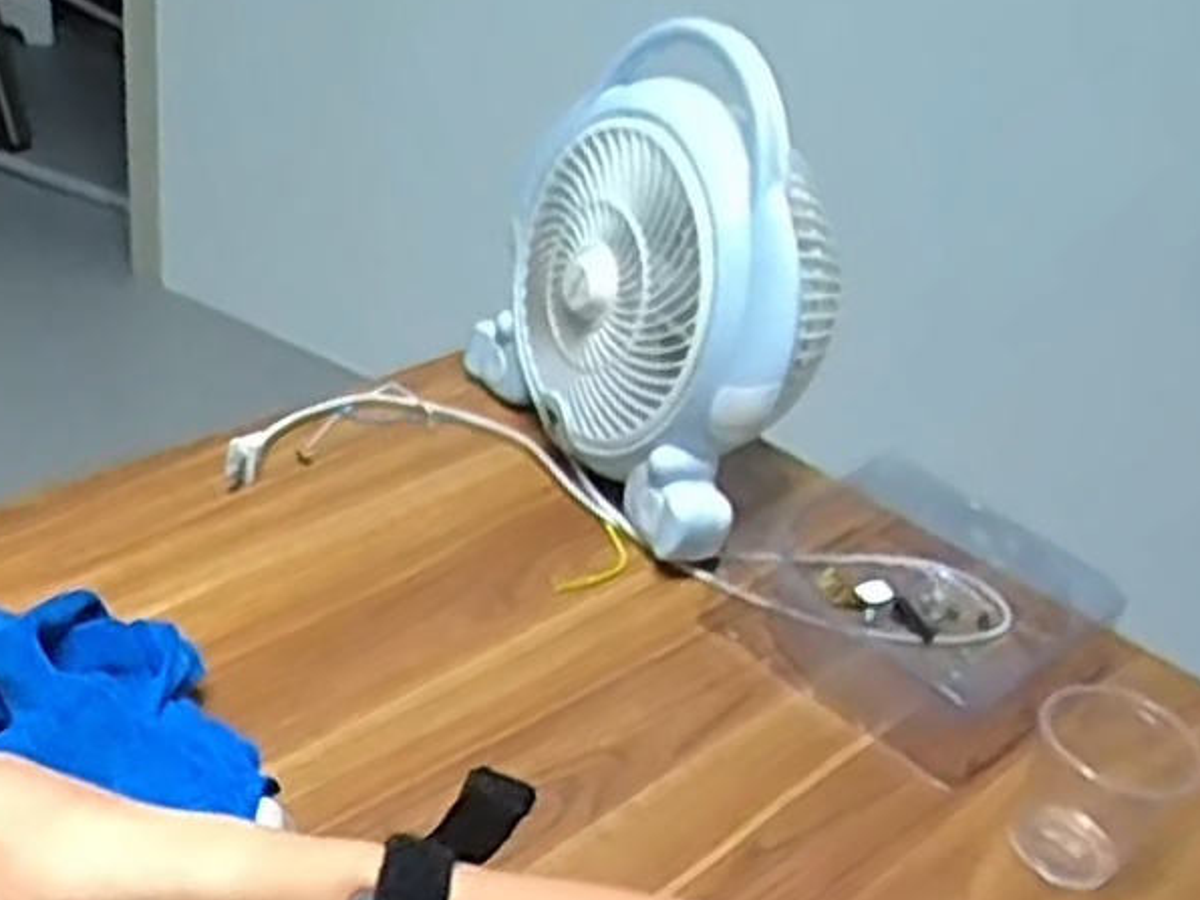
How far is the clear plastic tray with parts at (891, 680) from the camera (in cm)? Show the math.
Edge pixels: (730, 459), (1074, 681)
Real span ≈ 23.1 cm
Span in pixels = sqrt((1074 - 730)^2 + (681 - 459)^2) = 409 px
Focal length ≈ 1380 px
Distance = focal length * real span / span in pixels = 1380 * 23.1 / 409 = 77.9 cm
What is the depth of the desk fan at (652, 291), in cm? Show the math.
Edge pixels: (768, 60), (560, 448)
Real span ≈ 26.5 cm
Span in pixels = sqrt((768 - 560)^2 + (448 - 60)^2) = 440 px
Distance = focal length * real span / span in pixels = 1380 * 26.5 / 440 = 83.1 cm
